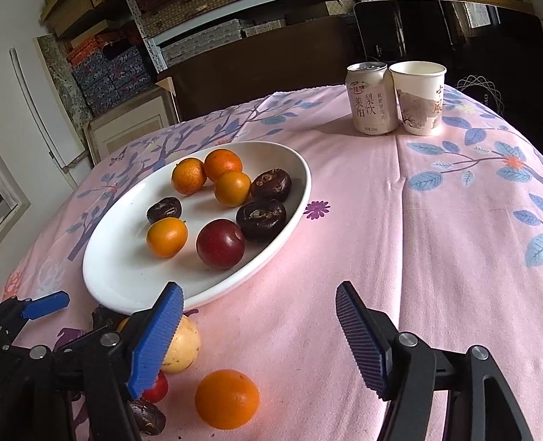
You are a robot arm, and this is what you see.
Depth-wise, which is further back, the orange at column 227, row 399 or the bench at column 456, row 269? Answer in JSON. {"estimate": "bench"}
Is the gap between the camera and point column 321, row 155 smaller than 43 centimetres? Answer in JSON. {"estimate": true}
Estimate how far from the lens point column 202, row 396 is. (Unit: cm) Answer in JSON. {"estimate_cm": 12.1}
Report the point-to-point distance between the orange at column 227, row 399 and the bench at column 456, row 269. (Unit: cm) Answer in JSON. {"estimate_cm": 16.8}
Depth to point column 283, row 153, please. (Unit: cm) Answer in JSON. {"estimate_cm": 29.4}
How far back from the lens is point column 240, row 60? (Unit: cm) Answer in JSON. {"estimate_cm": 100.4}
